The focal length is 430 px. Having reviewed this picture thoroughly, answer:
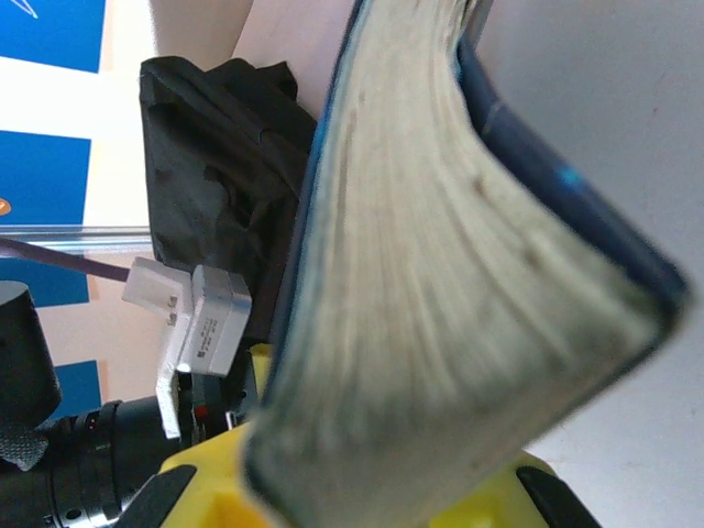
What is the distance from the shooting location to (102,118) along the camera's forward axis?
0.588 metres

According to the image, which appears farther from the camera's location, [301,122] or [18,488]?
[301,122]

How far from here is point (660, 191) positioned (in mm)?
169

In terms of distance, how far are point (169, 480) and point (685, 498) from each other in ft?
0.660

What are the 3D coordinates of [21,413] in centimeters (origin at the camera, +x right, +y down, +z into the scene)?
(-14.2, 6.6, 18.6)

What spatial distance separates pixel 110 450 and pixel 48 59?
0.488m

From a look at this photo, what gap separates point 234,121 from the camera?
33.3 centimetres

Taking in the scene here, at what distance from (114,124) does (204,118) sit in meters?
0.336

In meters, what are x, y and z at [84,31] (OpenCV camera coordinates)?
(-0.293, -0.256, 0.472)

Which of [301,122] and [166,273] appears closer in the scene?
[166,273]

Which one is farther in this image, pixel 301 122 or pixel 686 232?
pixel 301 122

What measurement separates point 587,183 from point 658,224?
0.034m

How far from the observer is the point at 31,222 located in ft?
2.441

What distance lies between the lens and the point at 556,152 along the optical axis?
0.201 m

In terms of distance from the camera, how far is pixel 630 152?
0.176 meters

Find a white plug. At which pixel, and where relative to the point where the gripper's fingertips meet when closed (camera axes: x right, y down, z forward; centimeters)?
(215, 319), offset (-6.2, -0.8, 10.1)

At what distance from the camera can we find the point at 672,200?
0.166 meters

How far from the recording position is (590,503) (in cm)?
19.8
